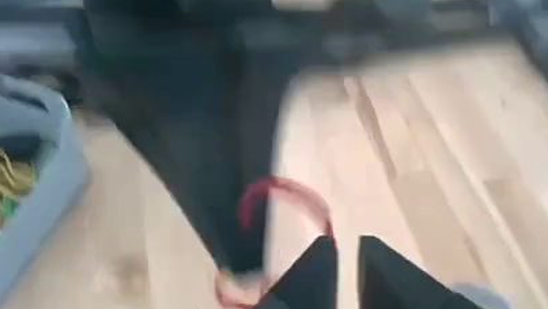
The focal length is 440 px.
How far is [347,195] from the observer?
42.1 cm

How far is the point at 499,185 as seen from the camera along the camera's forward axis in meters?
0.43

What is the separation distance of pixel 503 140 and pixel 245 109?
1.363 feet

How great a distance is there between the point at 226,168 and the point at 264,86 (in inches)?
1.09

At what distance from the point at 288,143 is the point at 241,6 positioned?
318 millimetres

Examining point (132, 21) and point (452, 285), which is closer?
point (132, 21)

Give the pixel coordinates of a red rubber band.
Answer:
[279, 200]

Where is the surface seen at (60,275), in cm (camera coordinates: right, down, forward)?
(-17.8, 10.1, 37.2)

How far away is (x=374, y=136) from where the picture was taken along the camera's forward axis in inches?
18.21

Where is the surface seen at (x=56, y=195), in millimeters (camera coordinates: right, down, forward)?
(-185, 35, 386)

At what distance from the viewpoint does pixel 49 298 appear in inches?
14.18

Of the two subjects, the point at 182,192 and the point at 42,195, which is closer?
the point at 182,192

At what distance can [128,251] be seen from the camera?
0.39m

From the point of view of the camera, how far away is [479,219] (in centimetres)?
40.7

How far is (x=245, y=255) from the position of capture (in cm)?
13.8

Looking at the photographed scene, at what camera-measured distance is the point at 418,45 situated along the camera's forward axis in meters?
0.54

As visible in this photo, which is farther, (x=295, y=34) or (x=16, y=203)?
(x=16, y=203)

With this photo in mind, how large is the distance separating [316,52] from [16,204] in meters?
0.35
